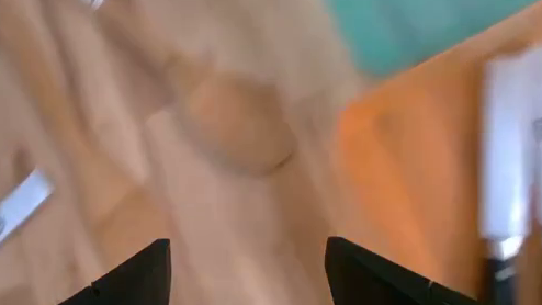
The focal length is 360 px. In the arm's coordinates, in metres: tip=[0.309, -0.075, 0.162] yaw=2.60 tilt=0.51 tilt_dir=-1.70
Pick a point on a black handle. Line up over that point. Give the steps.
Black handle: pixel (500, 267)
Where the gripper would land: (284, 238)
Error right in the picture ≈ 0.144 m
Error up in the picture ≈ -0.018 m
Picture right, in the arm's axes = (cos(yaw), sin(yaw)) = (cos(2.60), sin(2.60)) = (-0.857, 0.516)
Picture up, in the arm's axes = (-sin(yaw), cos(yaw)) = (-0.516, -0.857)
Move = error right × picture right + error up × picture up = 0.144 × (-0.857, 0.516) + (-0.018) × (-0.516, -0.857) = (-0.114, 0.090) m
Goal = tip + move = (0.309, -0.075) + (-0.114, 0.090) = (0.195, 0.015) m
Distance to move = √((-0.114)² + 0.090²) = 0.145 m
Already lined up (within 0.02 m)? 0.145 ≥ 0.02, so no
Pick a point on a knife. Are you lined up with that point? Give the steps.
Knife: pixel (30, 194)
Where the gripper would land: (284, 238)
Error right in the picture ≈ -0.215 m
Error up in the picture ≈ 0.037 m
Picture right, in the arm's axes = (cos(yaw), sin(yaw)) = (cos(2.60), sin(2.60)) = (-0.857, 0.516)
Picture up, in the arm's axes = (-sin(yaw), cos(yaw)) = (-0.516, -0.857)
Move = error right × picture right + error up × picture up = -0.215 × (-0.857, 0.516) + 0.037 × (-0.516, -0.857) = (0.165, -0.143) m
Goal = tip + move = (0.309, -0.075) + (0.165, -0.143) = (0.474, -0.218) m
Distance to move = √(0.165² + (-0.143)²) = 0.218 m
Lined up (within 0.02 m)? 0.218 ≥ 0.02, so no
